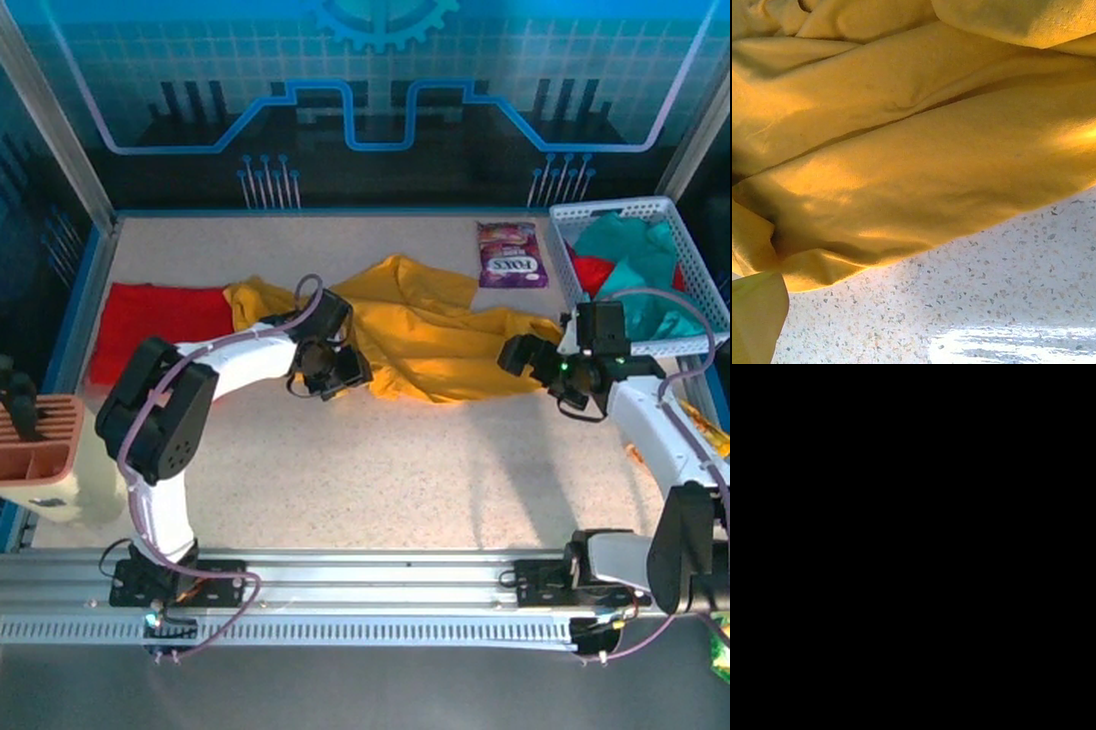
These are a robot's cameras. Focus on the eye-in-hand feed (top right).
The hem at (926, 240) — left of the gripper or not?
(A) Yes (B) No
A
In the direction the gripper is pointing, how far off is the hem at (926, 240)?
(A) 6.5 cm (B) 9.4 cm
B
